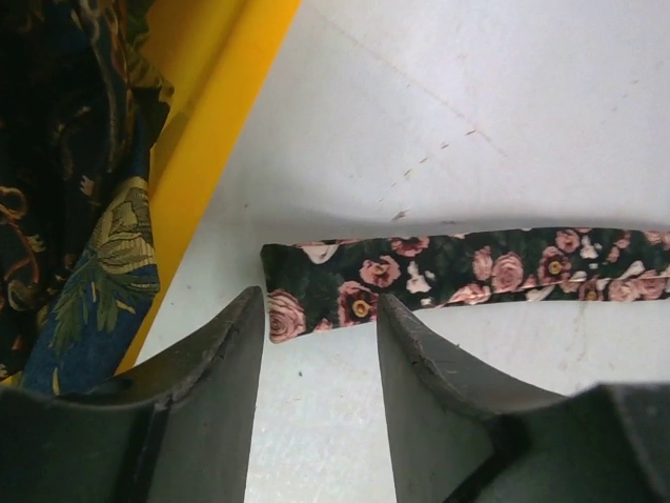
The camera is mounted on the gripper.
Q1. From the camera's perspective, does the hand sit right or left of the yellow tray at (238, 29)?
A1. right

Q2. right or left: which way should the black rose-printed fabric necktie at (545, 263) be moved, in this photo, to come into line with the gripper?
A2. left

Q3. is the black rose-printed fabric necktie at (545, 263) down or up from the yellow tray at (238, 29) in the frame
A3. down

Q4. Depth from the camera, the yellow tray at (238, 29) as reference: is the black rose-printed fabric necktie at (545, 263) farther or closer?
A4. farther

